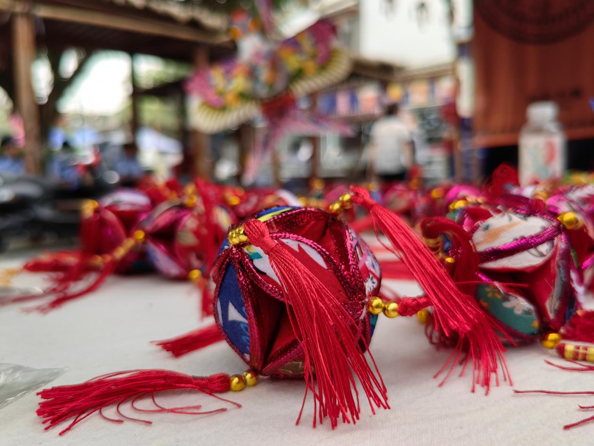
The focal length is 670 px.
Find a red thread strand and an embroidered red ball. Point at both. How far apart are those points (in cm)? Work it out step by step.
Red thread strand: pixel (121, 393), depth ≈ 26.0 cm
Embroidered red ball: pixel (263, 290), depth ≈ 26.1 cm
Gap across the image ≈ 6.8 cm
Depth gap = 26.1 - 26.0 = 0.1 cm
Total distance = √(gap across the image² + depth gap²) = √(6.8² + 0.1²) = 6.8 cm
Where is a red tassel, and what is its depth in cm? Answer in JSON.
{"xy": [322, 336], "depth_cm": 24.8}
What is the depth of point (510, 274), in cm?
28.6
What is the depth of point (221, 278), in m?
0.268
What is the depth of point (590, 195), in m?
0.365
